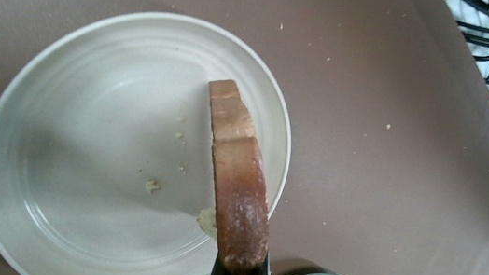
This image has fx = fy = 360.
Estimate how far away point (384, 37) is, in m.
0.360
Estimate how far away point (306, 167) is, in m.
0.347
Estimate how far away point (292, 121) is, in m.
0.324
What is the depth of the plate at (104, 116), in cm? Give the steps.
Real span ≈ 18.8 cm
Edges: (15, 270), (245, 44)
Span in pixels = √((245 - 15)² + (270 - 44)²) = 322 px
Distance = focal length × real span / span in pixels = 360 × 18.8 / 322 = 21.0 cm
